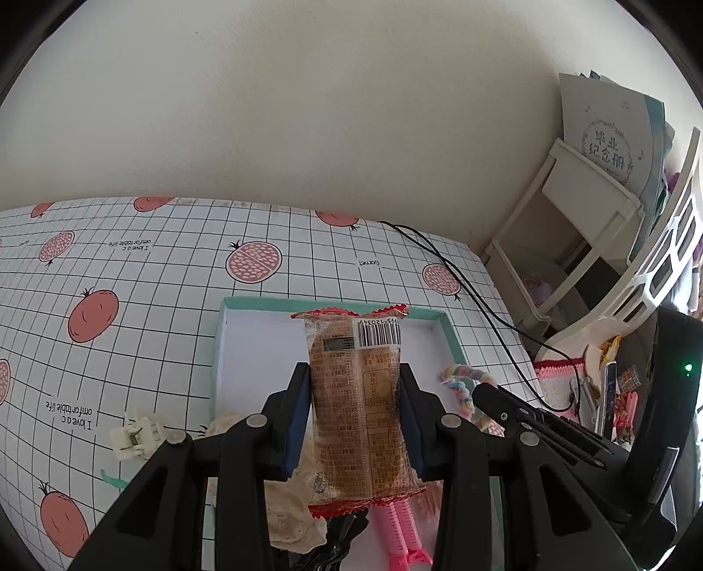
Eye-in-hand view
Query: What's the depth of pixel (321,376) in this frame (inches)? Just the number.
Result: 4
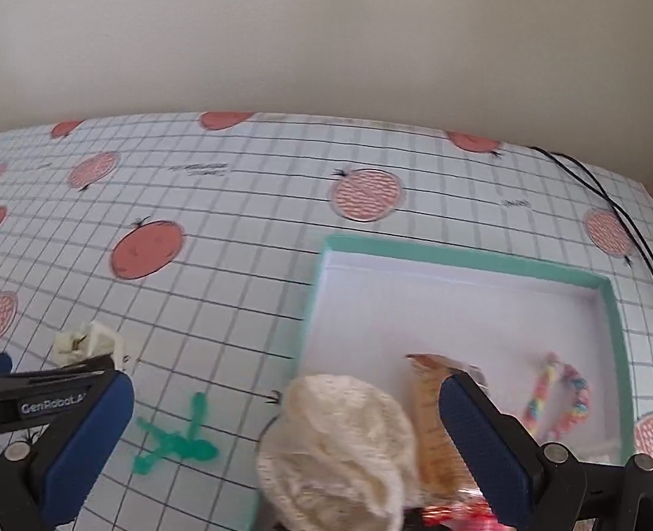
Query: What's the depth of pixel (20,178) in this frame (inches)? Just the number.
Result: 15
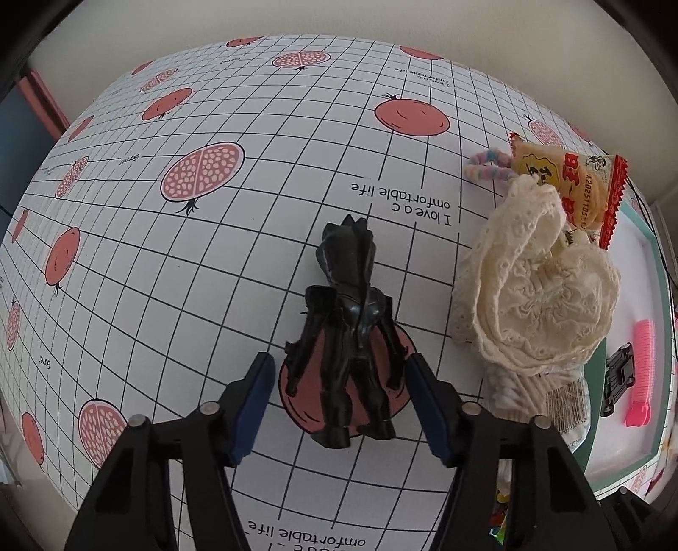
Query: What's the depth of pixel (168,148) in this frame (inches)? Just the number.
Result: 7
